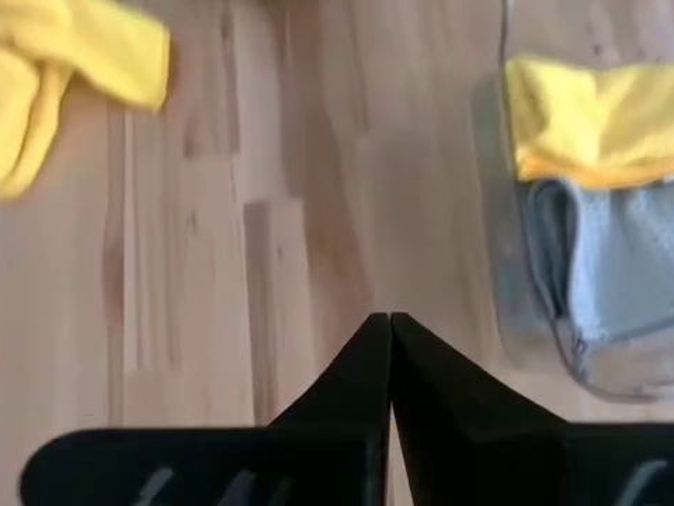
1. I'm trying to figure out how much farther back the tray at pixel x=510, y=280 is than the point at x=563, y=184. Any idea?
61 mm
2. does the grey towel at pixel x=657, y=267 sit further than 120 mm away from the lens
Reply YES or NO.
YES
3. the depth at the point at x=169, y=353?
314 mm
